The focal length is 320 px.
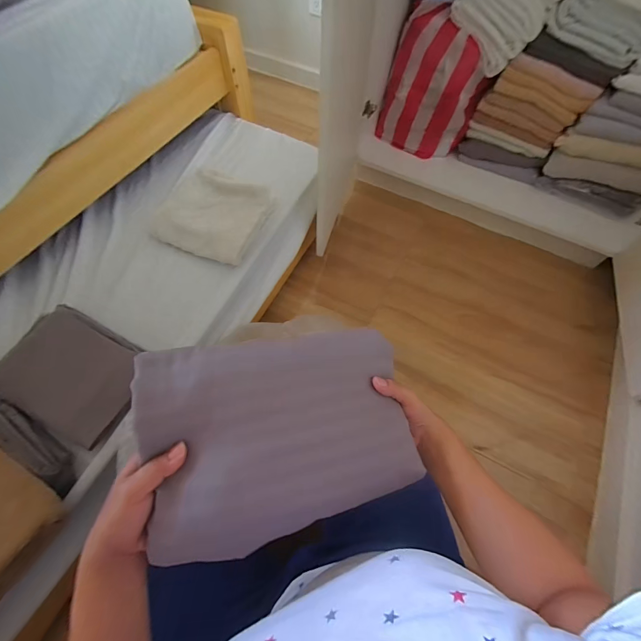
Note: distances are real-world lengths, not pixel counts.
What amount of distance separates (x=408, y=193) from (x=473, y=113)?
0.953ft

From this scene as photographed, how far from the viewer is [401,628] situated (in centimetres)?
20.2

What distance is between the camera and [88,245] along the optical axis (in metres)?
0.746

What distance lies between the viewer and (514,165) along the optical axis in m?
1.037

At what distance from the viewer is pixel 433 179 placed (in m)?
1.153

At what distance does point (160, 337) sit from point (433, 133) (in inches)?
40.13

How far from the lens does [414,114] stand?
1019 millimetres

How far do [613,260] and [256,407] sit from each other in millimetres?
1139

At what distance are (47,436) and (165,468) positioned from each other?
38.9 centimetres

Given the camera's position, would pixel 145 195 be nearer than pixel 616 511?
No

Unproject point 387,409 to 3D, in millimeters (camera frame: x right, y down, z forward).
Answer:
(77, 103, 373)

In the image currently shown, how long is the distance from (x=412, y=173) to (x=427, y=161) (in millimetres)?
61

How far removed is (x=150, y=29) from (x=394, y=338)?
2.949 feet

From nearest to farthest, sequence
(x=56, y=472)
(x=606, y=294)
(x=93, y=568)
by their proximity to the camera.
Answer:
(x=93, y=568), (x=56, y=472), (x=606, y=294)

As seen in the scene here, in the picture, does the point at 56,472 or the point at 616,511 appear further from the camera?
the point at 616,511

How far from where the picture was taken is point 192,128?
0.926 meters

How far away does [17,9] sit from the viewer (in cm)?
52.8

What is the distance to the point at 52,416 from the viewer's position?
0.541 meters

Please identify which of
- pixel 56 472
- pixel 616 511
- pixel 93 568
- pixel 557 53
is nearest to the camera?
pixel 93 568

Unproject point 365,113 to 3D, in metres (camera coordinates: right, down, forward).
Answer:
(0.137, -0.629, 0.982)

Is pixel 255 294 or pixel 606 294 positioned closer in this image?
pixel 255 294

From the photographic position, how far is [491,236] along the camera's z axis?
1059mm

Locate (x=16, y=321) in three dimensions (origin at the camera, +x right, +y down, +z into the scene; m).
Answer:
(-0.620, 0.001, 0.662)
